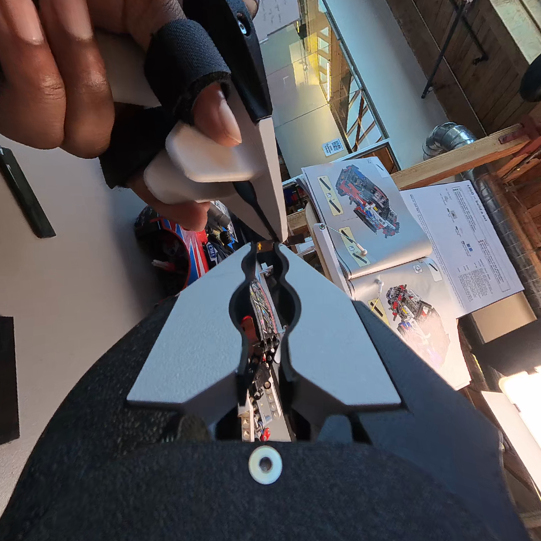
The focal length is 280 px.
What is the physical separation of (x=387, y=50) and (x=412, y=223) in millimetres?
5083

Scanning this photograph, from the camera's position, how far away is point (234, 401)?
0.073 metres

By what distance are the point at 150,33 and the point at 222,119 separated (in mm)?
39

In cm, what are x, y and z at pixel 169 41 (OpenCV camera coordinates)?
(-3.7, -8.4, 10.1)

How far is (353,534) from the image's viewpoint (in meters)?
0.042

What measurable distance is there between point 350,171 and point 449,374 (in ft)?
1.440

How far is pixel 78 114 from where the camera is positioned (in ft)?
0.348

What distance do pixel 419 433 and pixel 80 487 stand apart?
0.065 metres

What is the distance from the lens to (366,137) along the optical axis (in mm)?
4245

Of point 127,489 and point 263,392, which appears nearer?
point 127,489

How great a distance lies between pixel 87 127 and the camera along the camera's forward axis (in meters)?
0.111

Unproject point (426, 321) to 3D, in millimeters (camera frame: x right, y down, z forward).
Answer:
(291, 95, 519)

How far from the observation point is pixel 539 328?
0.461m

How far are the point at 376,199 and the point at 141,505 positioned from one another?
0.601 metres

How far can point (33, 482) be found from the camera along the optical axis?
0.050 metres

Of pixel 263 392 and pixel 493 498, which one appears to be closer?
pixel 493 498

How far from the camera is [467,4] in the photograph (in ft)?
8.950

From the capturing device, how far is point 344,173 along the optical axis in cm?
57.2

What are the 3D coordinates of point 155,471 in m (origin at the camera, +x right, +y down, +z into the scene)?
(-0.020, 0.035, 0.048)

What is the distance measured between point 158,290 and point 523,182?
4590 mm
